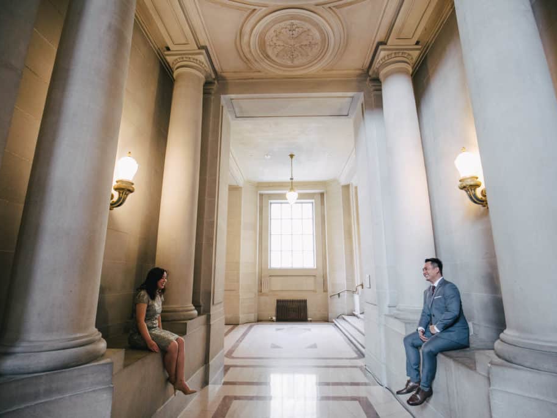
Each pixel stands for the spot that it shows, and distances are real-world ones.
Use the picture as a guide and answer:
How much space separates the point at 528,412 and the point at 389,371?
2546 millimetres

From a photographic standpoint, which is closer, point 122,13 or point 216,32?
point 122,13

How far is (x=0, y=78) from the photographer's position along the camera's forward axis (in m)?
1.80

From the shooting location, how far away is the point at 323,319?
35.3ft

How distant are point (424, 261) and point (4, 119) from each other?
4.22m

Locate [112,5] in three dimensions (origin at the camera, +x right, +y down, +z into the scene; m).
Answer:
(-1.41, -1.73, 2.50)

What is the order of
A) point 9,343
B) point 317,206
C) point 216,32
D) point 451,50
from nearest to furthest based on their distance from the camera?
point 9,343, point 451,50, point 216,32, point 317,206

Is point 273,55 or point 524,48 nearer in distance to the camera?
point 524,48

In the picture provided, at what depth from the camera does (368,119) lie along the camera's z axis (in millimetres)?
4918

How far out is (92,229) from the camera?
2.11m

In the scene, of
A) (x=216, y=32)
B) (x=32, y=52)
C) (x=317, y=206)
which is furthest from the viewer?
(x=317, y=206)

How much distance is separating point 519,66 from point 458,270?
2513 mm

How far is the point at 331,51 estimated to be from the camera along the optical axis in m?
4.77

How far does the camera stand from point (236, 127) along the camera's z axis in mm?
7409

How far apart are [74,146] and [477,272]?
410 centimetres

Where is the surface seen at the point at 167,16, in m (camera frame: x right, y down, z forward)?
(-1.53, -2.67, 4.04)

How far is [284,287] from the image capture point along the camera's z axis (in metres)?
11.2

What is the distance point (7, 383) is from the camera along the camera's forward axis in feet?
5.25

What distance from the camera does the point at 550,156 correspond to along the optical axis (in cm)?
171

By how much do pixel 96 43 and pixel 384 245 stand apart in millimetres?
4175

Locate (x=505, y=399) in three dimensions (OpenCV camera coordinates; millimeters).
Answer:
(1367, 1146, 1677)

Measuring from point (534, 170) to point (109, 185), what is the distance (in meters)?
2.98

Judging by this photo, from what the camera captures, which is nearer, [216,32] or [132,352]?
[132,352]
